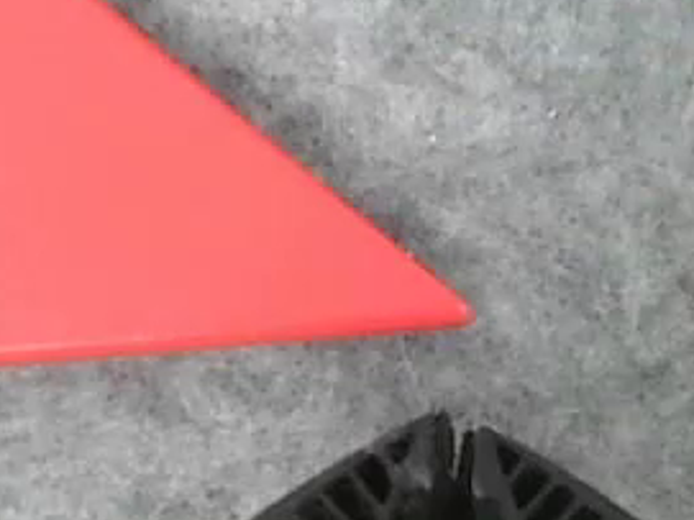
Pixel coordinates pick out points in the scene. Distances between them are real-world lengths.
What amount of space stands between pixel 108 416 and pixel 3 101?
0.120ft

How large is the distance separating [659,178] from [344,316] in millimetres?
43

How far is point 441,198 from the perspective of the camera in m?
0.140

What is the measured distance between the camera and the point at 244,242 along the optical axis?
130mm

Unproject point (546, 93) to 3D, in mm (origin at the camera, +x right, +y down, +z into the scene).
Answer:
(24, -21, 141)

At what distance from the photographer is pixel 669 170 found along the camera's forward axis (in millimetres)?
139

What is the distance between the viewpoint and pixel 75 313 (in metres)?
0.130

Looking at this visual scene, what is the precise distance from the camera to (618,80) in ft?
0.461

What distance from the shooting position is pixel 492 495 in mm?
113

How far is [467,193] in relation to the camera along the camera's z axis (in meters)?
0.140

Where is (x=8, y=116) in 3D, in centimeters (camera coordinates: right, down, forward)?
(-3.6, -1.5, 13.3)

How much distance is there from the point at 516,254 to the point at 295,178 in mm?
28

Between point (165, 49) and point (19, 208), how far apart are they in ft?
0.088

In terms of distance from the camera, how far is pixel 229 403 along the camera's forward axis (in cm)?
13.8

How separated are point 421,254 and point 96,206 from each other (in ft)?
0.120

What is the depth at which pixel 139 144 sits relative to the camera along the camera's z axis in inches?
5.19

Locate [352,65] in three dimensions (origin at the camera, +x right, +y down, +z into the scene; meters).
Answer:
(0.001, -0.024, 0.143)
